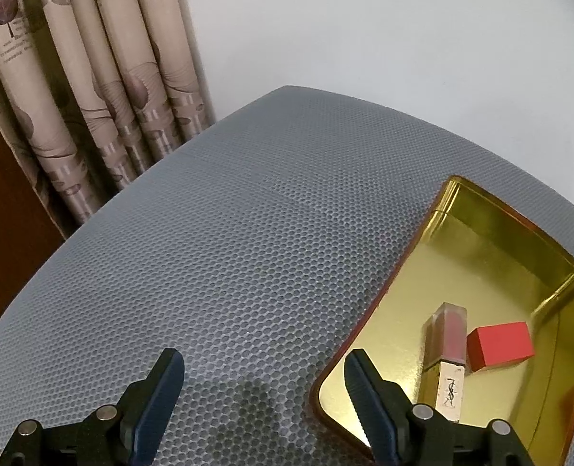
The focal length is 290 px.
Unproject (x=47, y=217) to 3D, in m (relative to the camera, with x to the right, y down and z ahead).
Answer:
(-0.493, -0.053, 0.464)

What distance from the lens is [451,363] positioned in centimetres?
15.9

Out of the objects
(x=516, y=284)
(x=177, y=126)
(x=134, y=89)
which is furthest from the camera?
(x=177, y=126)

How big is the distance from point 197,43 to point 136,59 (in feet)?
0.48

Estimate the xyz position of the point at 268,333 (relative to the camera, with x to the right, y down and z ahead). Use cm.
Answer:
(-1.3, 7.3, 20.7)

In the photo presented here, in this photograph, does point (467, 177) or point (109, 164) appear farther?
point (109, 164)

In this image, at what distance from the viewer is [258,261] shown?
0.25m

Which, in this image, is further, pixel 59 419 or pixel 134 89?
pixel 134 89

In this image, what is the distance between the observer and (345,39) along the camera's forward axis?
15.47 inches

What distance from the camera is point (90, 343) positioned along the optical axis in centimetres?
19.9

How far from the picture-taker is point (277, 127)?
1.324ft

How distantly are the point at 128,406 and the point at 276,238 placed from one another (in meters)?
0.21

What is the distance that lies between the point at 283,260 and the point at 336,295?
0.05 meters

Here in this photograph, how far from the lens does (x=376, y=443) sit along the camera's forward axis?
0.217ft

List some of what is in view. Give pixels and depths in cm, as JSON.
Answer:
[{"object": "red block", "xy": [500, 347], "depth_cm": 16.7}, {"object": "patterned curtain", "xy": [75, 73], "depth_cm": 38.5}, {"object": "gold tin", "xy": [504, 249], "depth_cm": 23.8}, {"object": "lipstick", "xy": [450, 364], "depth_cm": 15.9}]

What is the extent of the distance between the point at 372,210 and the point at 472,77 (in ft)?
0.90

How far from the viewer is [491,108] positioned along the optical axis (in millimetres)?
322

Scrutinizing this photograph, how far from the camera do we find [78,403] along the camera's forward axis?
162 millimetres
